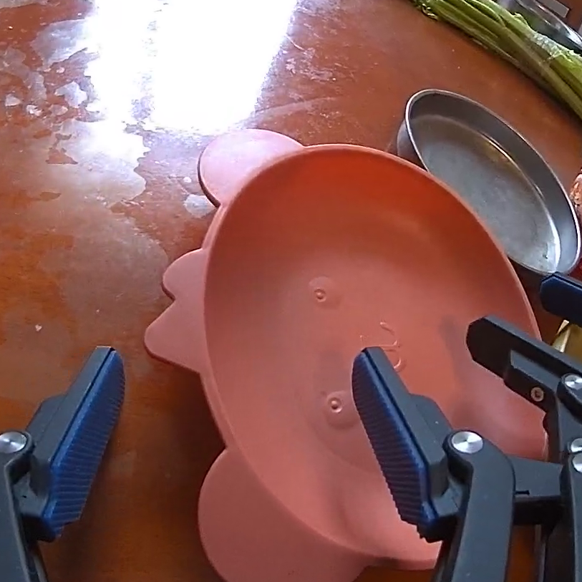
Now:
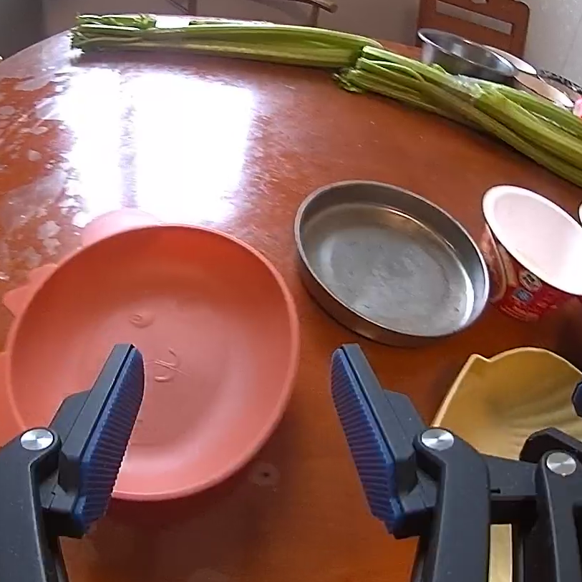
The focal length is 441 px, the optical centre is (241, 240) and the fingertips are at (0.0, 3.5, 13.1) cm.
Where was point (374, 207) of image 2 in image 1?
[469, 128]
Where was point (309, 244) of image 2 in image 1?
[416, 141]
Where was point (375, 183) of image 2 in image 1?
[475, 103]
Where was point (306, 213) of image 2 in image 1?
[411, 111]
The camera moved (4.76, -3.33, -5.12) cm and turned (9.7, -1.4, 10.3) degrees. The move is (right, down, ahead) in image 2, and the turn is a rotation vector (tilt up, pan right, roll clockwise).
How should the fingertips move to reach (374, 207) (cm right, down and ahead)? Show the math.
In image 1: (469, 128)
Lens distortion: too large to triangulate
Depth ~ 32.4 cm
Right of the camera ~ 10.1 cm
Down from the camera ~ -2.6 cm
Offset = (right, down, depth) - fingertips = (10.1, -2.6, 32.4) - (0.0, 3.5, 13.1) = (10.1, -6.1, 19.3) cm
Is that point where the fingertips would close? no
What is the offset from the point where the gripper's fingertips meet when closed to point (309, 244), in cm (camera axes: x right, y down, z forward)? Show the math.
In image 1: (416, 141)
Lens distortion: too large to triangulate
Depth ~ 28.9 cm
Right of the camera = (x - centre x) * depth / focal length = (309 - 241) * 28.9 / 441 = 4.5 cm
Down from the camera = (y - centre y) * depth / focal length = (244 - 240) * 28.9 / 441 = 0.3 cm
Offset = (right, down, depth) - fingertips = (4.5, 0.3, 28.9) - (0.0, 3.5, 13.1) = (4.5, -3.2, 15.8) cm
Is that point where the fingertips would close? no
